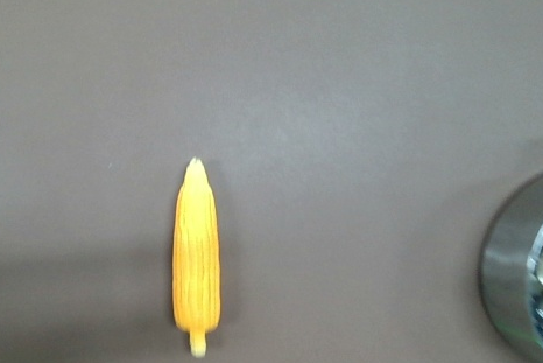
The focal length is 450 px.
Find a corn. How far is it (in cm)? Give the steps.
Position in the image: (196, 260)
Edge pixels: (196, 158), (196, 357)
Size in pixels = 357 − 158 = 199 px
Real size ≈ 21.4 cm
Distance = focal length × real size / size in pixels = 450 × 21.4 / 199 = 48.4 cm
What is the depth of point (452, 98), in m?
0.474
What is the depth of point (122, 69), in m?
0.470
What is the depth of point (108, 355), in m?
0.516
